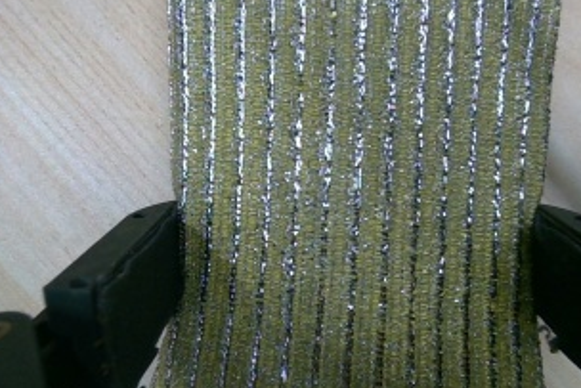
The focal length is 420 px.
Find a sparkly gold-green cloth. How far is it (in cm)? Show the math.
Location: (360, 79)
Edges: (179, 193), (536, 201)
Size in pixels = sqrt((536 - 179)^2 + (201 - 193)^2) = 357 px
True size ≈ 7.2 cm
Depth = focal length * true size / size in pixels = 420 * 7.2 / 357 = 8.5 cm
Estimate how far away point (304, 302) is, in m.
0.083
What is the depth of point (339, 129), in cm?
8.2
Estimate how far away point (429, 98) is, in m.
0.081
